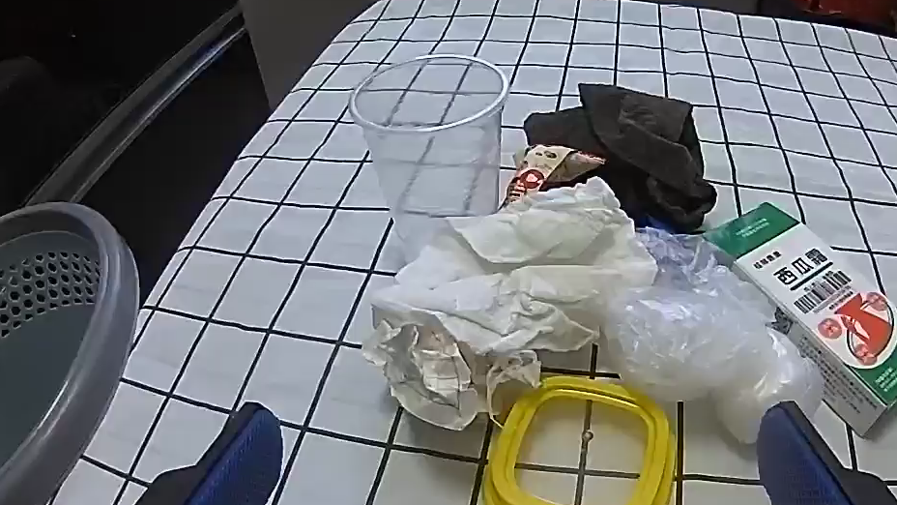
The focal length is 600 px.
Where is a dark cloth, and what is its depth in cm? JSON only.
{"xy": [648, 137], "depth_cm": 28.4}
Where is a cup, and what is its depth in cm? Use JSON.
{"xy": [454, 177], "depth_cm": 26.1}
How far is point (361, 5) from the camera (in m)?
1.25
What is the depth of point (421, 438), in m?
0.23
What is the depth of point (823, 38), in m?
0.50
